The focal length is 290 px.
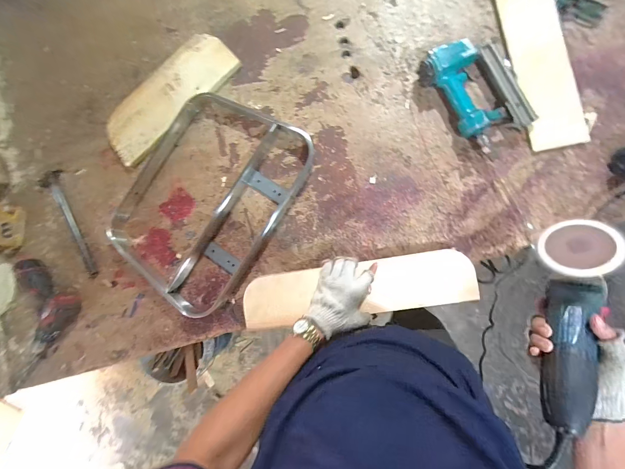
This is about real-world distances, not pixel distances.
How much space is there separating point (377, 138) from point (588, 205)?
43.3 cm

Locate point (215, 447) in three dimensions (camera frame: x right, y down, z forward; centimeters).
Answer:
(-12.0, 26.5, 35.8)

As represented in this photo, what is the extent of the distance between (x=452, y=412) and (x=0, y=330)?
1018 mm

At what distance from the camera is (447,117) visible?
0.619 m

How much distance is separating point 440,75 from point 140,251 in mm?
763

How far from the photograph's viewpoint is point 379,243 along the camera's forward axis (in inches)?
24.40

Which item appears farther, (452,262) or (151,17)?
(151,17)

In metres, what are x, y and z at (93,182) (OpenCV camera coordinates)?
(-0.546, -0.129, 0.720)

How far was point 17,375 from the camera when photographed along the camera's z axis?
68.9cm

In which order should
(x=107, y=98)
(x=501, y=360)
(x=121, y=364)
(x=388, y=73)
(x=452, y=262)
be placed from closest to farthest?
(x=452, y=262) < (x=388, y=73) < (x=107, y=98) < (x=501, y=360) < (x=121, y=364)

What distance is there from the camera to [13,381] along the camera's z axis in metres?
0.702

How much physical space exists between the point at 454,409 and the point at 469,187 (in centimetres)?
43.8

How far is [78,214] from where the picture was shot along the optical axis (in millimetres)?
711

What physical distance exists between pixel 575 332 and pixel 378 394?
28.1 centimetres

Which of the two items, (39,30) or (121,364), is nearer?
(39,30)

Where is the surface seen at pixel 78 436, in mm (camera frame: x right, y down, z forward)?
(-1158, 1002, 1429)

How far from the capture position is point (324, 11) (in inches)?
26.50

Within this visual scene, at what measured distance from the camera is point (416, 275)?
571mm

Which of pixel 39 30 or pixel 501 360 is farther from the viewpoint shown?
pixel 501 360

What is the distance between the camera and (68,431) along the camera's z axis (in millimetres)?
1433

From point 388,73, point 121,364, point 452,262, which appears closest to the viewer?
point 452,262

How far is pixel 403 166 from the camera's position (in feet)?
2.053

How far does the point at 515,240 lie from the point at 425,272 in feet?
0.654
